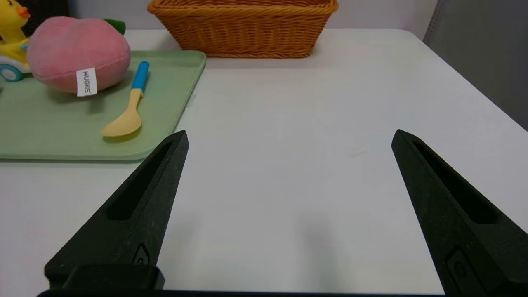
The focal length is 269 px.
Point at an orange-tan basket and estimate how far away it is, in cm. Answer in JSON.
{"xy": [244, 30], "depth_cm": 41.7}
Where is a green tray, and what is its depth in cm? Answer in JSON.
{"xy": [49, 137], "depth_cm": 29.8}
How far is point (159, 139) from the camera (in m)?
0.291
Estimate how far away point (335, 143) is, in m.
0.285
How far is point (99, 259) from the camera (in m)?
0.061
